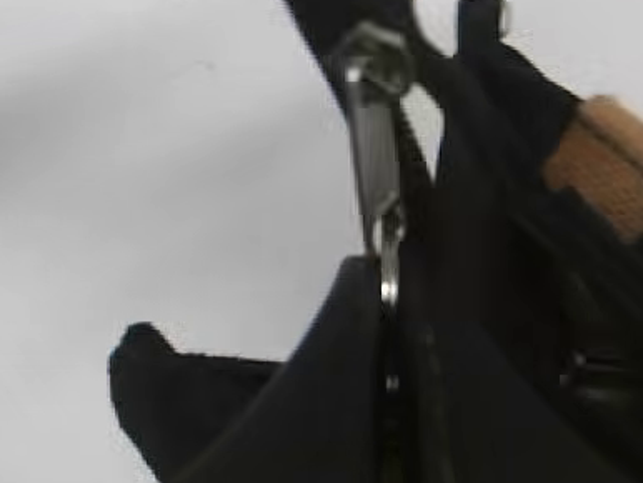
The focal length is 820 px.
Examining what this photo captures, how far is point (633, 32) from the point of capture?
14.91 inches

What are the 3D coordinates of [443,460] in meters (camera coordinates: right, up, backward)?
(0.011, -0.019, -0.073)

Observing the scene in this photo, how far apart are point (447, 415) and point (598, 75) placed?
13.00 inches

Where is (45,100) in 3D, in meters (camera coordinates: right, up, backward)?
(-0.140, 0.073, -0.432)

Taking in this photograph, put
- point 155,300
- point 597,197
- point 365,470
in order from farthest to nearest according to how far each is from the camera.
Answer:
point 155,300 → point 597,197 → point 365,470

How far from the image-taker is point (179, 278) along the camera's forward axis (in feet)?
1.239

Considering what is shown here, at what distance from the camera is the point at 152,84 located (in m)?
0.425

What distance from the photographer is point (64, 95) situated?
43.1 cm

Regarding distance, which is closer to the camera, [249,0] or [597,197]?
[597,197]

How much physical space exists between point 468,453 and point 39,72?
414 mm

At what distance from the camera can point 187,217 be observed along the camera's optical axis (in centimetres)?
39.0

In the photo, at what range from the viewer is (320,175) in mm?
385

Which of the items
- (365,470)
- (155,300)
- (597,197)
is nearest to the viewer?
(365,470)

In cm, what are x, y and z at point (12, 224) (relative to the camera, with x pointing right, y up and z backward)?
(-14.4, 0.9, -40.5)

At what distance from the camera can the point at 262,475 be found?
72 mm

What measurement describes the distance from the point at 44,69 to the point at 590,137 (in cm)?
35.4

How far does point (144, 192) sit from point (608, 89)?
8.89 inches

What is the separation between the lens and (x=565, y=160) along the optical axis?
15.9 centimetres

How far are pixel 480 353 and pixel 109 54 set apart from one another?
1.265ft

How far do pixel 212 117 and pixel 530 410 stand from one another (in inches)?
13.65

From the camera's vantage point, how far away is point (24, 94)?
0.436 metres

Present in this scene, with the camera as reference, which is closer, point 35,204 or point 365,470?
point 365,470
